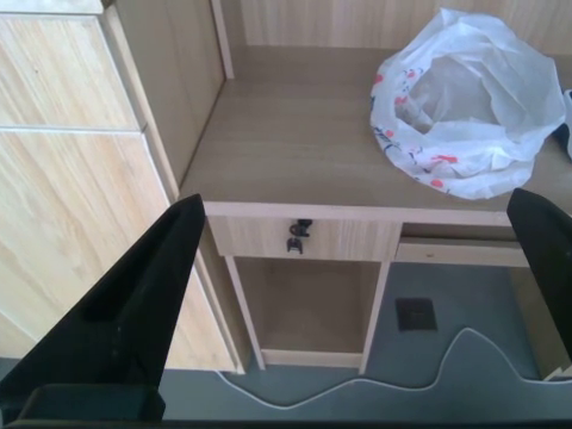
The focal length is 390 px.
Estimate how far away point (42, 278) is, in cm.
68.8
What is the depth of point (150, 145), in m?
0.473
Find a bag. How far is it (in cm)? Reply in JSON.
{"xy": [467, 103], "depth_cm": 67.4}
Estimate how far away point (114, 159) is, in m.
0.483
